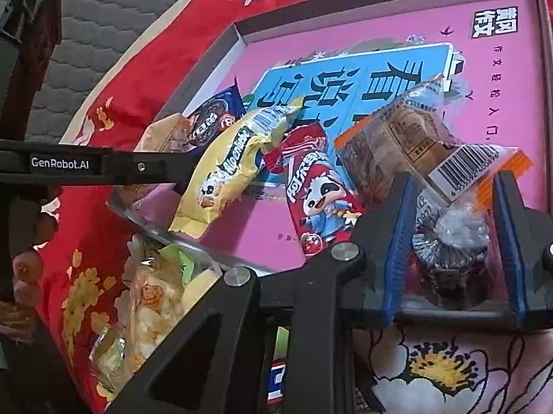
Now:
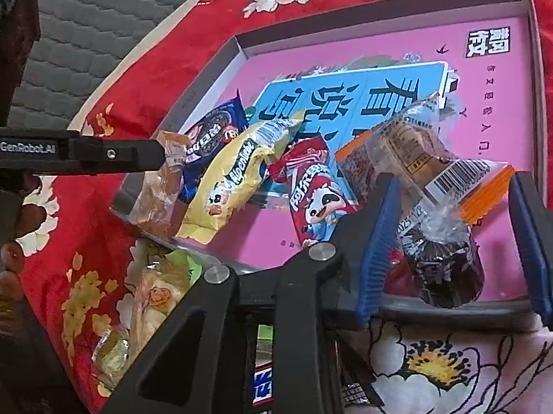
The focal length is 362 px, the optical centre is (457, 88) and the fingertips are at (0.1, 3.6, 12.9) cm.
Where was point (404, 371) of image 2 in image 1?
[406, 375]
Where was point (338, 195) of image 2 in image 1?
[338, 184]
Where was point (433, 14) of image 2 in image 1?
out of view
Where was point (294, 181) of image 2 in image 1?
[290, 171]
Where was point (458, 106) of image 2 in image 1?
[463, 89]
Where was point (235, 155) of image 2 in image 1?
[230, 144]
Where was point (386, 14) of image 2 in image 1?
out of view
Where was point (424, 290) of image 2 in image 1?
[433, 293]
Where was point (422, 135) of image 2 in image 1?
[424, 119]
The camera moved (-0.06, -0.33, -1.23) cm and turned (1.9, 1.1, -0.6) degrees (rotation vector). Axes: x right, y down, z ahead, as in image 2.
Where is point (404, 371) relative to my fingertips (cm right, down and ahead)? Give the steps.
Match in image 1: (406, 375)
Lens distortion: large, but it mostly cancels out here
Corrected for the turn = (406, 375) rotated by (-1.9, -1.1, 0.6) degrees = (394, 395)
Disparity in y = 395 - 371 = 24 px
Pixels from centre = 395 - 88 = 307 px
Depth = (focal length × move down - pixels from centre × move ahead) / disparity = (362 × (-0.33) - 307 × (-1.23)) / 24 = (-119.46 - (-377.61)) / 24 = 258.15 / 24 = 10.8 cm
Right of the camera ≈ -2.1 cm
Down from the camera ≈ 11.0 cm
Offset = (right, down, depth) - fingertips = (-2.1, 11.0, 10.8) - (0.1, 3.6, 12.9) = (-2.2, 7.4, -2.1) cm
Between the fingers? no
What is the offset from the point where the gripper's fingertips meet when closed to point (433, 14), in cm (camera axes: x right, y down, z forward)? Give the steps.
Match in image 1: out of view, so can't triangulate
Depth ≈ 28.3 cm
Right of the camera = (x - centre x) × depth / focal length = (433 - 457) × 28.3 / 362 = -1.9 cm
Down from the camera = (y - centre y) × depth / focal length = (14 - 88) × 28.3 / 362 = -5.8 cm
Offset = (right, down, depth) - fingertips = (-1.9, -5.8, 28.3) - (0.1, 3.6, 12.9) = (-2.0, -9.4, 15.4) cm
Between the fingers? no
